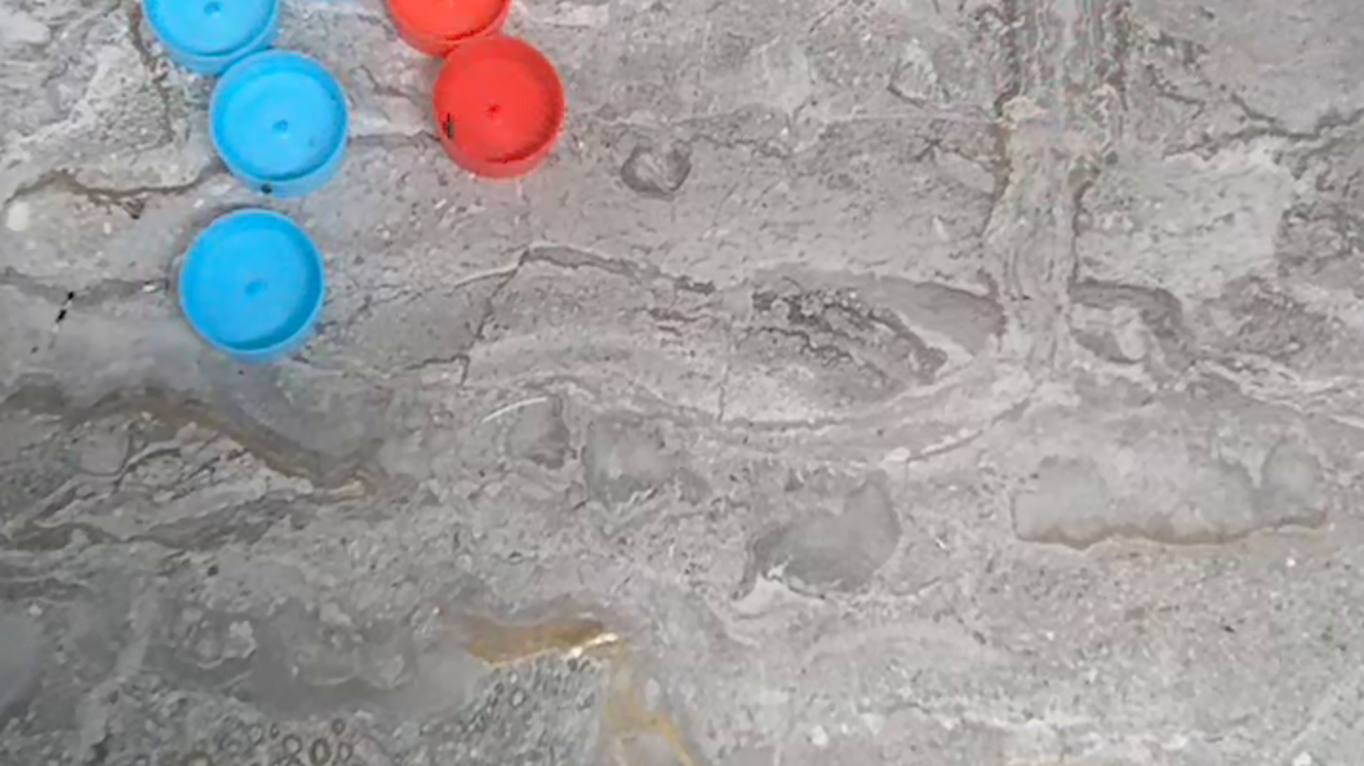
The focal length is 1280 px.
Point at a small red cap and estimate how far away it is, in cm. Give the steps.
Position in the image: (494, 82)
Endpoints: (499, 37), (499, 178)
Apparent size = 178 − 37 = 141 px
Actual size ≈ 2.7 cm
Depth = focal length × actual size ÷ apparent size = 1280 × 2.7 ÷ 141 = 24.5 cm
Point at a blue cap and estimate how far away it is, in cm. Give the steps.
Position in the image: (254, 265)
Endpoints: (200, 231), (305, 337)
Apparent size = √((305 − 200)² + (337 − 231)²) = 149 px
Actual size ≈ 2.7 cm
Depth = focal length × actual size ÷ apparent size = 1280 × 2.7 ÷ 149 = 23.2 cm
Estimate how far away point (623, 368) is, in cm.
25.3
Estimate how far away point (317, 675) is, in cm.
23.0
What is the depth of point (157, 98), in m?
0.25
